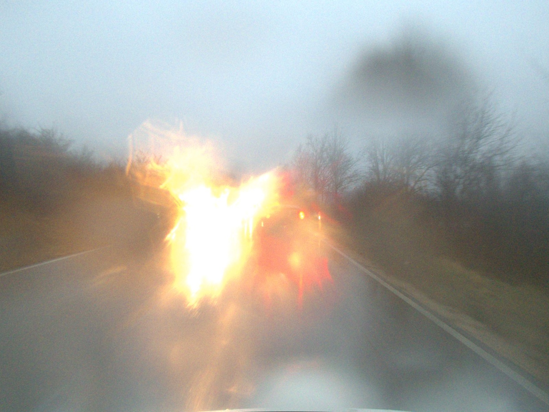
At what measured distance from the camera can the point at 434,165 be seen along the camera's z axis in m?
19.9

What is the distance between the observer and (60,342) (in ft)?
20.1

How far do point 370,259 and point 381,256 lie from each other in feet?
2.25

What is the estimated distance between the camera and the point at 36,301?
850cm

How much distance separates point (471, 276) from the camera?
42.7ft

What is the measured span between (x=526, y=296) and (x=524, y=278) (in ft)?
7.72

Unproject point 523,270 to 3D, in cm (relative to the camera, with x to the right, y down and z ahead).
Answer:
(583, 144, 1289)

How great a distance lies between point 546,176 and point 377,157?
19872 millimetres

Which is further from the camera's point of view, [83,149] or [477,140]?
[83,149]

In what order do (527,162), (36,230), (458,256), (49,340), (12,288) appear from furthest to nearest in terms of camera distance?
(36,230) > (458,256) > (527,162) > (12,288) > (49,340)

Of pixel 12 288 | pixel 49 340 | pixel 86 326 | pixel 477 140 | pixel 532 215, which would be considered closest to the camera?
pixel 49 340

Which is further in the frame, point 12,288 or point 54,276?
point 54,276

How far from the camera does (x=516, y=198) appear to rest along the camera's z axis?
13465mm

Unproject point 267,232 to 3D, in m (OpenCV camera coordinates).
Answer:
(-0.24, 0.82, 18.10)

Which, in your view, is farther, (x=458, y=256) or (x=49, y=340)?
(x=458, y=256)

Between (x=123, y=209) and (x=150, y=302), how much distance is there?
30344mm

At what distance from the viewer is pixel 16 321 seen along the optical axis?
719 centimetres

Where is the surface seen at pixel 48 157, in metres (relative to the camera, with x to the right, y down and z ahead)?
(-11.25, -2.29, 27.78)

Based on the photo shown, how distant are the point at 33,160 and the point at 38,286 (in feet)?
58.2

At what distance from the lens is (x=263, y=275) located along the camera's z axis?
1806 cm

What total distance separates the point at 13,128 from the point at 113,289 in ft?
49.0

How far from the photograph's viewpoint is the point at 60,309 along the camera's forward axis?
25.9 feet

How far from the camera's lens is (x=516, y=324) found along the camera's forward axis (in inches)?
288
